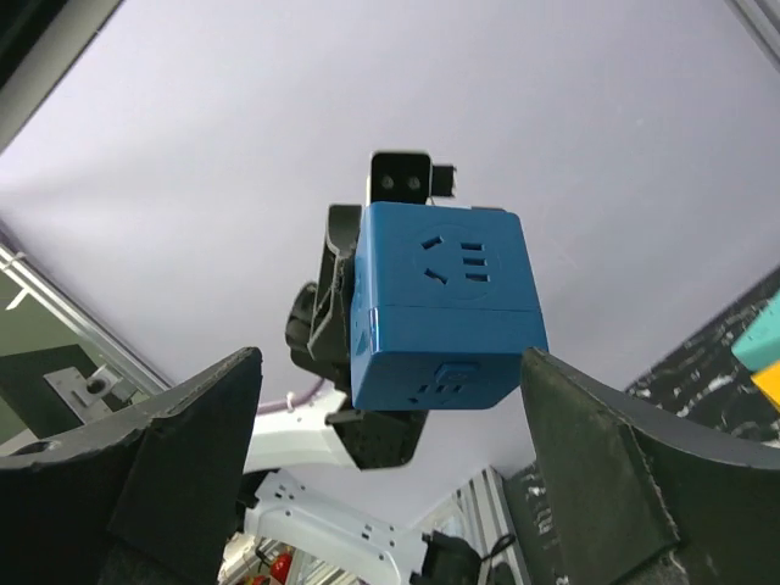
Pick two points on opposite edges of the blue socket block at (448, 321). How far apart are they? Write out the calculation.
Physical size ~ 7.2 cm
Endpoints: (448, 207), (448, 408)
Apparent size = 408 - 207 = 201 px
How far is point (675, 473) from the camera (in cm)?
6.8
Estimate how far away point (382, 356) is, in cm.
14.5
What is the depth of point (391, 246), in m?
0.158
